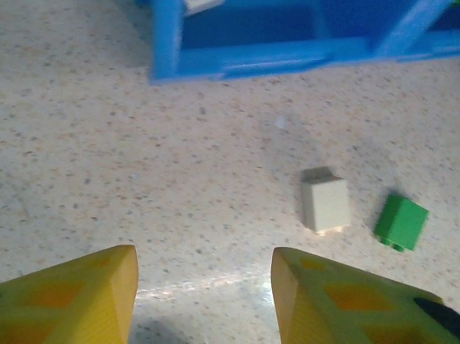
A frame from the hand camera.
Input: Tell me how wide the cream brick near [325, 205] is. Give it in cm. Digits only.
Output: 3.5
Input: Between the blue tray and the green brick near [401, 223], which is nearer the lens?
Output: blue tray
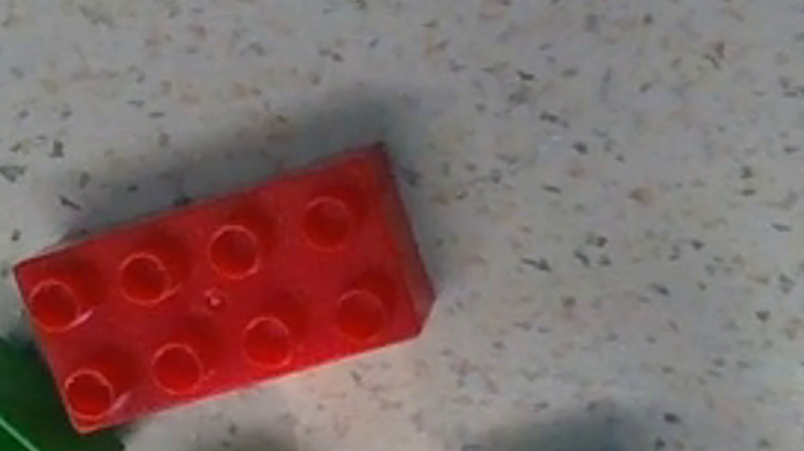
Input: Tell me how wide the red brick is. Give it in cm. Digits only.
Output: 3.2
